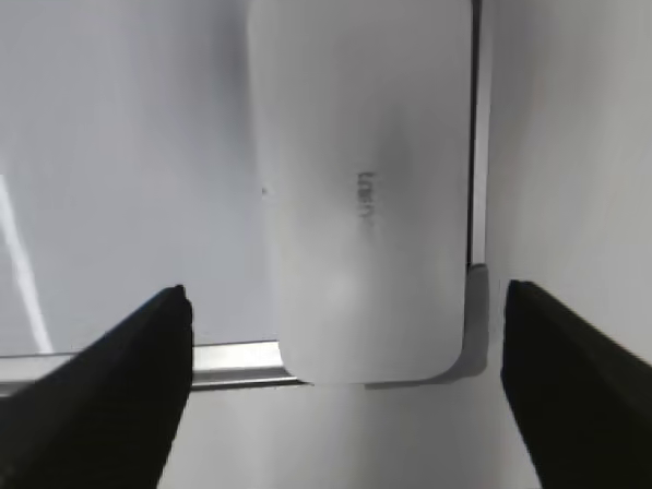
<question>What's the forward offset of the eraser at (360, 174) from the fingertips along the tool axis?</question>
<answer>roughly 52 mm</answer>
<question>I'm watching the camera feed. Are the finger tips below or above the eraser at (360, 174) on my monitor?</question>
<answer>below</answer>
